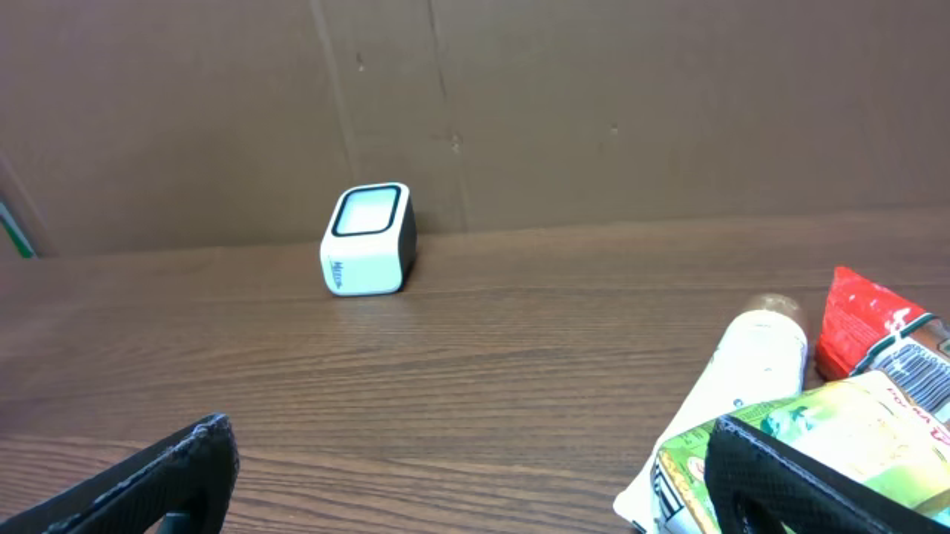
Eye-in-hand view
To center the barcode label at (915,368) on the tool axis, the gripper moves 9.6 inches right and 3.5 inches down.
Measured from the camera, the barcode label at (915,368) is 10.3 inches away.
